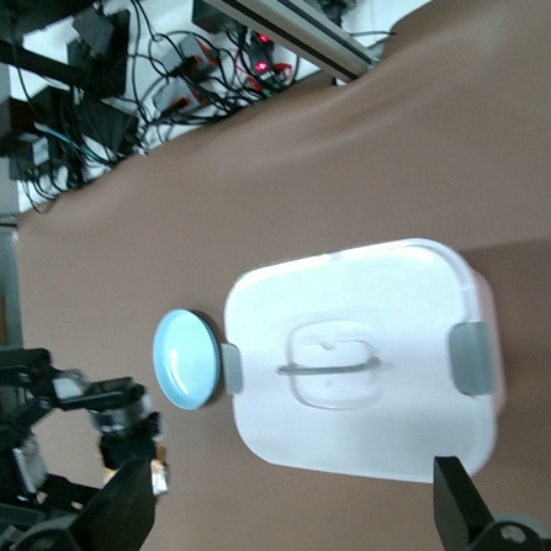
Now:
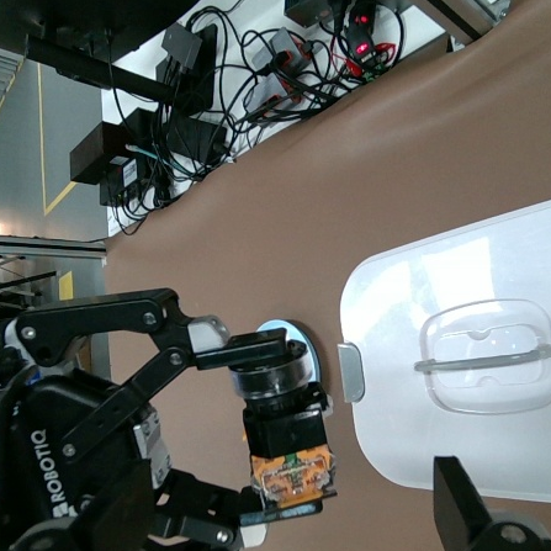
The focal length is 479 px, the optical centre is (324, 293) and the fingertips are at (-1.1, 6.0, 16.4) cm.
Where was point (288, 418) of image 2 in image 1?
[129, 443]
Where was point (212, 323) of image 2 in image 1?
[75, 377]
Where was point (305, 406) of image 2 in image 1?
[143, 434]
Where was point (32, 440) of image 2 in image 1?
out of view
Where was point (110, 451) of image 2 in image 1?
out of view
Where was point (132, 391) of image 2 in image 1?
[12, 428]
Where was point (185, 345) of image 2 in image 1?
[52, 395]
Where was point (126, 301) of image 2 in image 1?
[4, 366]
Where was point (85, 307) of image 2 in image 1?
out of view
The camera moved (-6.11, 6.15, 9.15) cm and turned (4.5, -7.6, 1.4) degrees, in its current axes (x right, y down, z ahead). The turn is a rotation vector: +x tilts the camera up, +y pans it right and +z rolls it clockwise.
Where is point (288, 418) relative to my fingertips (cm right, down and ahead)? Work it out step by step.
Match in image 1: (129, 443)
Lens distortion: small
Corrected for the turn = (129, 443) rotated by (-4.5, 7.6, -1.4) degrees = (199, 482)
Parallax in x = 199 − 288 = -89 px
Pixels from centre = 199 − 324 = -125 px
Depth = (focal length × move right − pixels from centre × move ahead) ÷ parallax = (479 × (-6.11) − (-125) × 9.15) ÷ (-89) = (-2926.69 − (-1143.75)) ÷ (-89) = -1782.94 ÷ (-89) = 20.0 cm
Right of the camera = (x − centre x) × depth ÷ focal length = (288 − 324) × 20.0 ÷ 479 = -1.5 cm
Down from the camera = (y − centre y) × depth ÷ focal length = (418 − 293) × 20.0 ÷ 479 = 5.2 cm
Offset = (right, down, depth) − fingertips = (-1.5, 5.2, 20.0) − (-1.1, 6.0, 16.4) = (-0.4, -0.8, 3.6) cm
If I closed now, would that point be between the fingertips? no
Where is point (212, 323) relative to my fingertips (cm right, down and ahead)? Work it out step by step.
Match in image 1: (75, 377)
Lens distortion: small
Corrected for the turn = (75, 377) rotated by (-4.5, 7.6, -1.4) degrees = (150, 416)
Parallax in y = 416 − 323 = 93 px
Pixels from centre = 416 − 293 = 123 px
Depth = (focal length × move down − pixels from centre × move ahead) ÷ parallax = (479 × 6.15 − 123 × 9.15) ÷ 93 = (2945.85 − 1125.45) ÷ 93 = 1820.4 ÷ 93 = 19.6 cm
Right of the camera = (x − centre x) × depth ÷ focal length = (212 − 324) × 19.6 ÷ 479 = -4.6 cm
Down from the camera = (y − centre y) × depth ÷ focal length = (323 − 293) × 19.6 ÷ 479 = 1.2 cm
Offset = (right, down, depth) − fingertips = (-4.6, 1.2, 19.6) − (-1.1, 6.0, 16.4) = (-3.5, -4.8, 3.2) cm
If I closed now, would that point be between the fingertips? no
